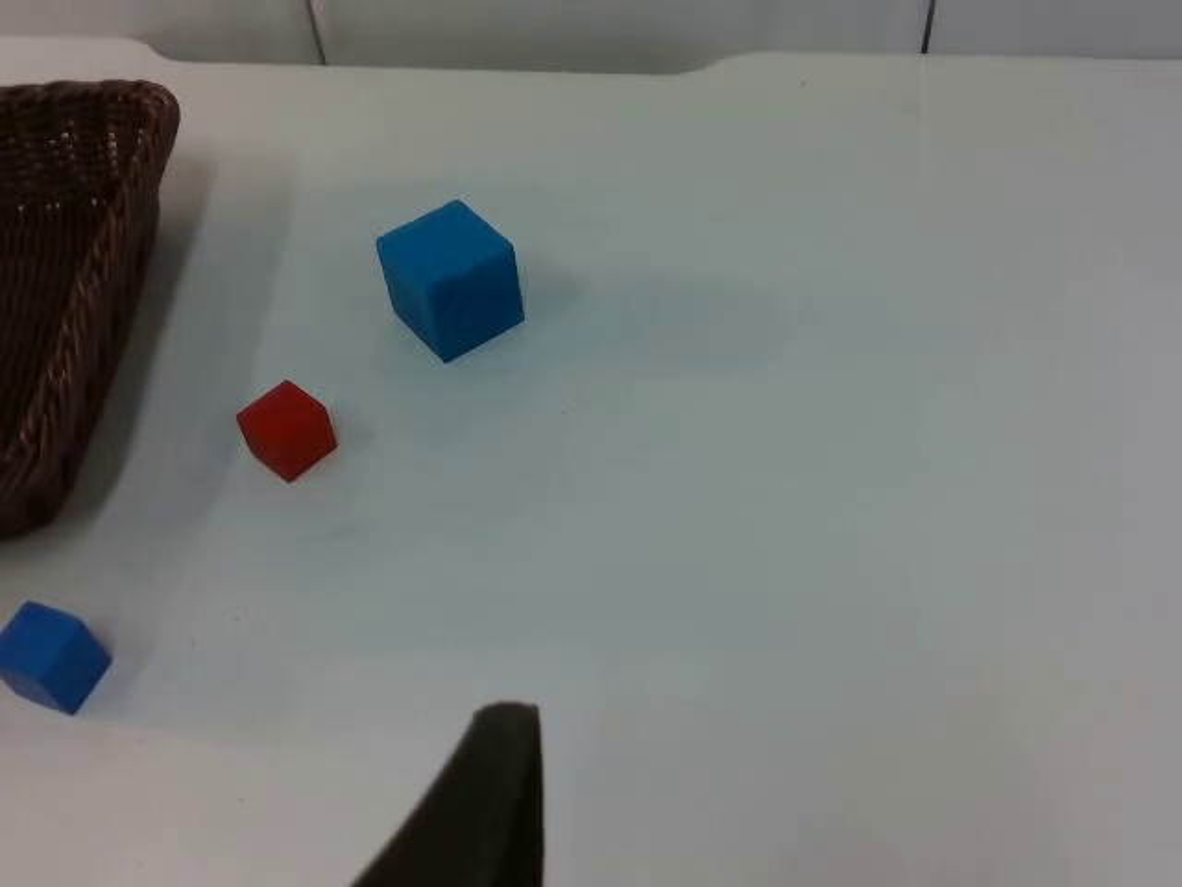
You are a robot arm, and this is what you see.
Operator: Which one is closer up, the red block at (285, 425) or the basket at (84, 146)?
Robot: Should be the red block.
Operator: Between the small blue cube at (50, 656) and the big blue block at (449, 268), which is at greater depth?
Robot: It would be the big blue block.
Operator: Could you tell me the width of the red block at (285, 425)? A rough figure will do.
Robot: About 36 millimetres, judging by the image.
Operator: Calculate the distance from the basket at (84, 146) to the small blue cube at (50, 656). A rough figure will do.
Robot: Around 331 millimetres.
